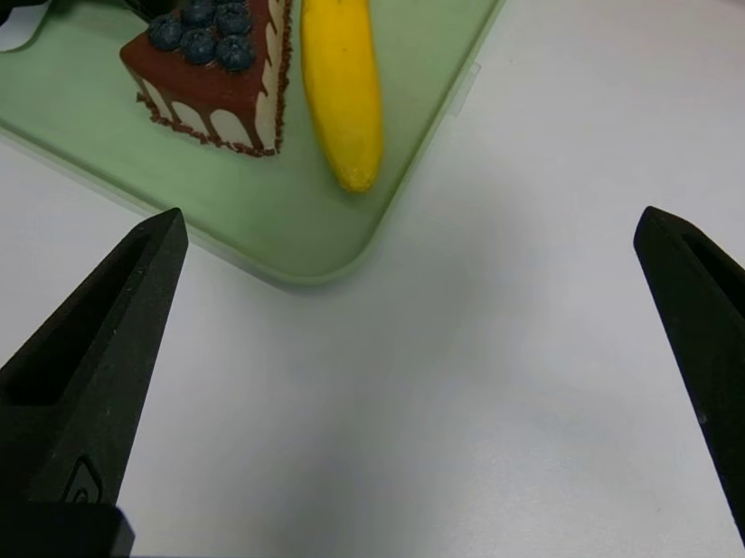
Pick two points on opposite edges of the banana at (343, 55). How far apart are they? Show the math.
Actual span ≈ 3.2 cm
Edge pixels: (302, 53), (374, 57)
Span in the image = √((374 − 302)² + (57 − 53)²) = 72 px
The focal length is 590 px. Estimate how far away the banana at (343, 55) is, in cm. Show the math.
Depth = focal length × actual span ÷ span in the image = 590 × 3.2 ÷ 72 = 26.2 cm
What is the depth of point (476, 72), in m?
0.290
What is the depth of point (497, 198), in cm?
27.4
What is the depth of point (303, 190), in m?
0.279
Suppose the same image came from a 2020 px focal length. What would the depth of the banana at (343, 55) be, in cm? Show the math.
Depth = focal length × actual span ÷ span in the image = 2020 × 3.2 ÷ 72 = 89.8 cm
